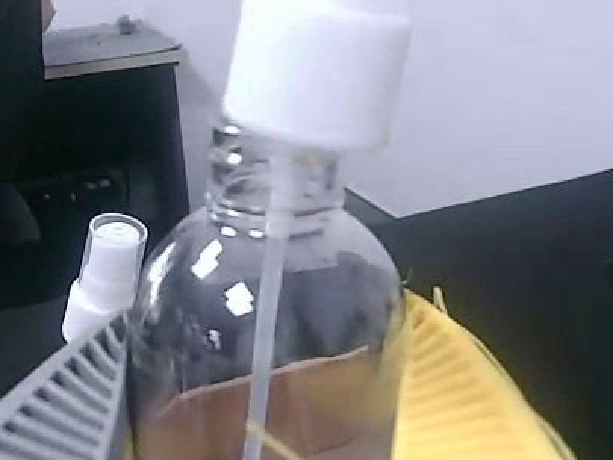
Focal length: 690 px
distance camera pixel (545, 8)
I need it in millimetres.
The depth is 997 millimeters.

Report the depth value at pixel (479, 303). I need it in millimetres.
It's about 470 millimeters away.

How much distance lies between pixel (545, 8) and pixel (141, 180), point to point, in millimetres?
I get 1119 millimeters.

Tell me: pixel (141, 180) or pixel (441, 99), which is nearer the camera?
Pixel (441, 99), I think.

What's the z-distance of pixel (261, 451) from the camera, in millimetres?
About 99 millimeters.

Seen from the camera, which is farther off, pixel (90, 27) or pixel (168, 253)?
It's pixel (90, 27).

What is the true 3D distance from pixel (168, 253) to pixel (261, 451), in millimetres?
approx 32 millimeters

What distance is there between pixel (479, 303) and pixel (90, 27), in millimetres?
I get 1614 millimeters.

